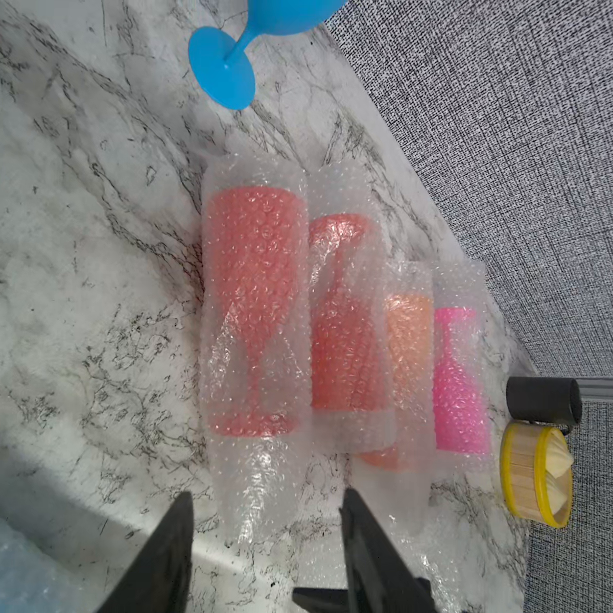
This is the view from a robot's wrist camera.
Input: Looking at the picture, what's the actual width of the bubble wrap at 255,373?
1: 81 mm 2: 152 mm
Output: 1
Input: Measure the straight-line distance from the bubble wrap at 255,373 to the yellow steamer basket at 524,473.
1: 277 mm 2: 607 mm
Output: 2
